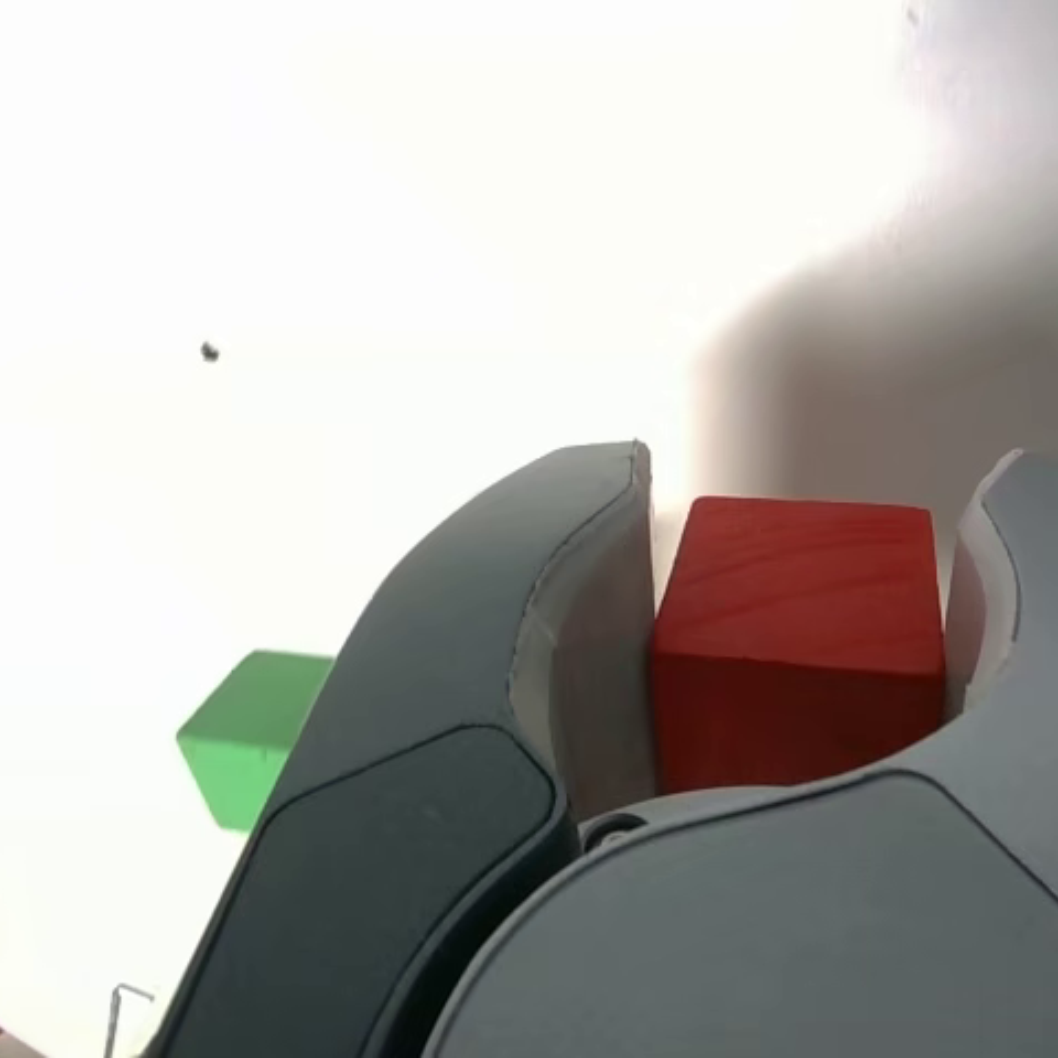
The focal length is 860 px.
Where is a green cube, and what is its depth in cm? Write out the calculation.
Position in the image: (261, 735)
Edge pixels: (205, 800), (277, 653)
Span in the image = sqrt((277 - 205)**2 + (800 - 653)**2) = 164 px
Physical span ~ 4.7 cm
Depth = focal length * physical span / span in the image = 860 * 4.7 / 164 = 24.6 cm
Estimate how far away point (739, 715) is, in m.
0.115
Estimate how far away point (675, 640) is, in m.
0.115
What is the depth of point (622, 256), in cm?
18.5
